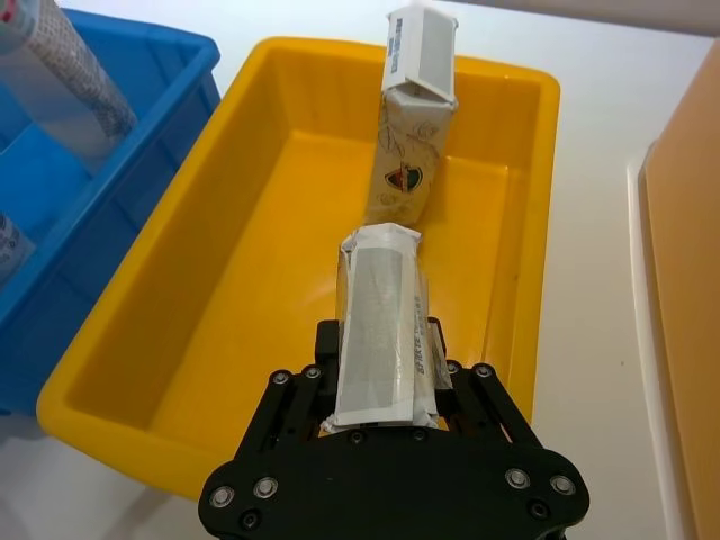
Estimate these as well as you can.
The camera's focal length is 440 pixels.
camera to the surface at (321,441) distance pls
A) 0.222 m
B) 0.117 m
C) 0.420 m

B

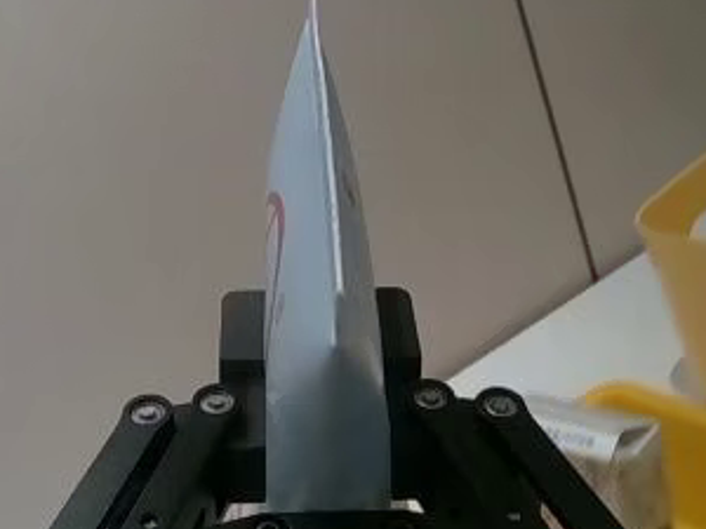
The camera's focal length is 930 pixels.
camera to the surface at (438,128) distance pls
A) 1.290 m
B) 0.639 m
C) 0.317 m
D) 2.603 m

B

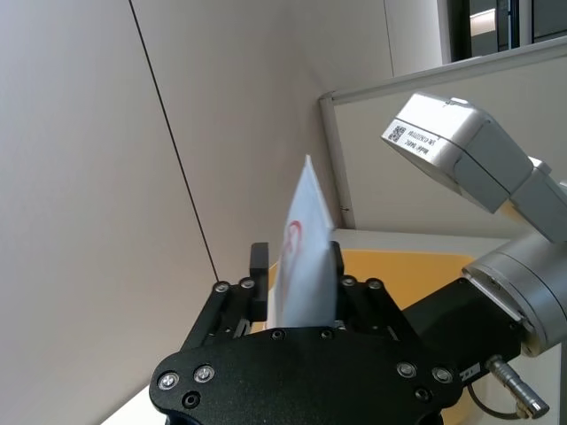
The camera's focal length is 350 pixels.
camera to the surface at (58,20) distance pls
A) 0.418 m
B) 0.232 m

A

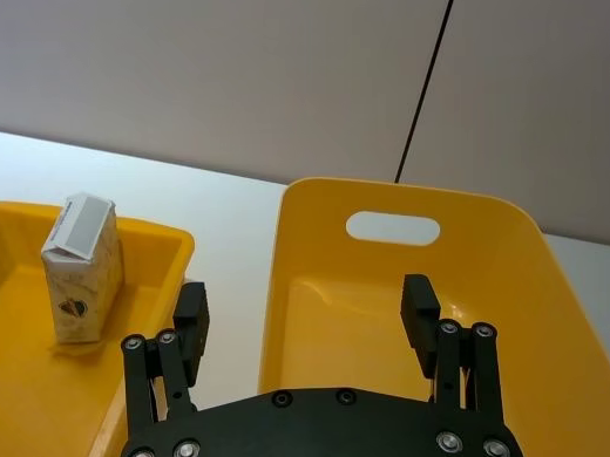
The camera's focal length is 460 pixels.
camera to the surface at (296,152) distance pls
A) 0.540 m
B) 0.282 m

A

